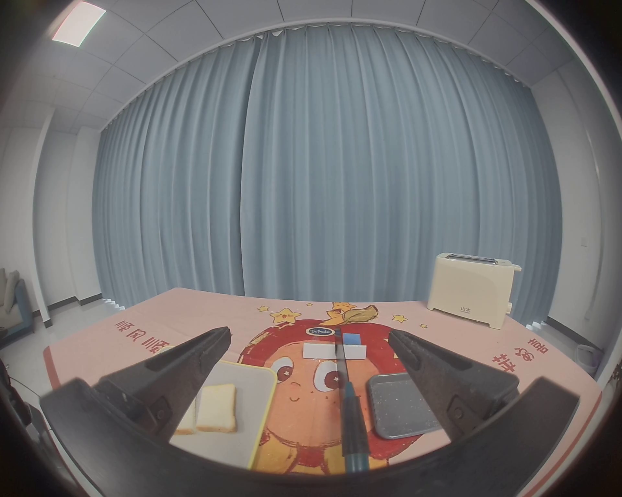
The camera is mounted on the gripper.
farther from viewpoint the spot at pixel column 239, row 192 vs the spot at pixel column 368, row 350 ... spot at pixel column 239, row 192
measured depth of the spot at pixel column 233, row 247 (inches) ... 41.2
distance camera to the spot at pixel column 259, row 160 (inches) ... 38.8
the spot at pixel column 183, row 315 depth beyond the spot at pixel column 202, row 368 (inches) ... 13.1
camera depth of the spot at pixel column 199, row 141 (inches) ... 39.6
